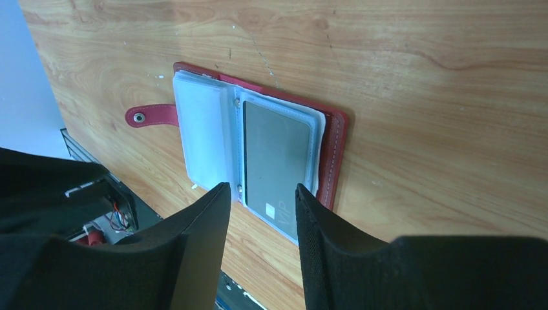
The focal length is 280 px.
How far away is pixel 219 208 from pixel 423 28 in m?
0.107

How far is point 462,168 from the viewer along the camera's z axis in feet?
0.371

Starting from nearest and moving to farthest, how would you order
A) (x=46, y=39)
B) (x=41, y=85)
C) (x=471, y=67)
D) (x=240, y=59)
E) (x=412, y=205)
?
1. (x=471, y=67)
2. (x=412, y=205)
3. (x=240, y=59)
4. (x=46, y=39)
5. (x=41, y=85)

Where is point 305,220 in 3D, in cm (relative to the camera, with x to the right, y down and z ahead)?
(1.2, 2.3, 9.5)

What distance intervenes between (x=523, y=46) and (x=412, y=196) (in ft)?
0.233

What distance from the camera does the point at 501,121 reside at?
0.099m

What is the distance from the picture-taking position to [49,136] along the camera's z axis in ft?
2.231

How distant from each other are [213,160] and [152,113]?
3.39 inches

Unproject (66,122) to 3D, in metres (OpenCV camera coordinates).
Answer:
(-0.476, -0.072, 0.638)

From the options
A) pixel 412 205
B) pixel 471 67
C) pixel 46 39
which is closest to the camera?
pixel 471 67

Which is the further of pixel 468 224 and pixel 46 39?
pixel 46 39

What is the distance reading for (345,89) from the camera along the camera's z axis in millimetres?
136

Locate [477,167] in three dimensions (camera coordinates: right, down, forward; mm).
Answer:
(82, 6, 109)

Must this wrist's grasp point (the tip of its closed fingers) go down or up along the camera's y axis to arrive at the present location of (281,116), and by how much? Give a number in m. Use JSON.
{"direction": "up", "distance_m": 0.040}

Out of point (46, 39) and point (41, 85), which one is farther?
point (41, 85)

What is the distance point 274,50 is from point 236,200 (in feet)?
0.405

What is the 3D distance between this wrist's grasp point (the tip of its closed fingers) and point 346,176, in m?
0.049

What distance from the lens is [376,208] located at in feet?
0.484

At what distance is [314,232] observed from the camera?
0.268 feet

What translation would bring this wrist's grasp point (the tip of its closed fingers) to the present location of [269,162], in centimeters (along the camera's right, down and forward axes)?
(0.5, -1.4, 2.9)

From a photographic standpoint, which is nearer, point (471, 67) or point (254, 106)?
point (471, 67)

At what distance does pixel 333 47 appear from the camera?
132 millimetres

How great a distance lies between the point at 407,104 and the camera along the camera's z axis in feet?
0.390

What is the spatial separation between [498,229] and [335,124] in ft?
0.265

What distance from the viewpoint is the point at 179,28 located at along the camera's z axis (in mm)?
212

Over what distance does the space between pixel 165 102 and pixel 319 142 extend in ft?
0.602

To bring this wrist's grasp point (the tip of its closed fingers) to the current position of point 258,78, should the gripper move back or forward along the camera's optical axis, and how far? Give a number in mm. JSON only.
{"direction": "forward", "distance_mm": 25}
